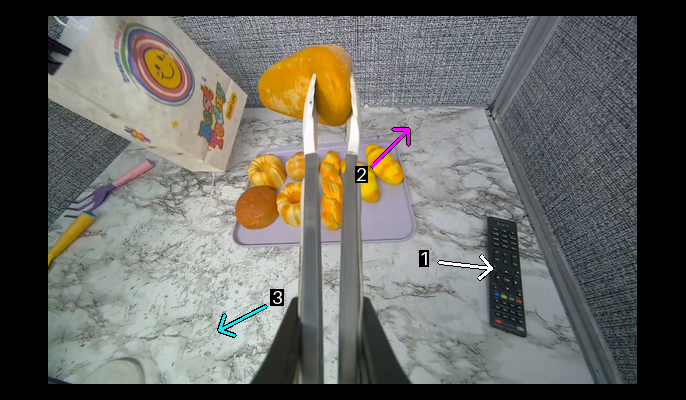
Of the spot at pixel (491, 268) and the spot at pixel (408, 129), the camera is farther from the spot at pixel (408, 129).
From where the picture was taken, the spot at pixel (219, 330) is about 0.352 m away.
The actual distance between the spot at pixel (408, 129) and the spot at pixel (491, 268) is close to 0.366 m.
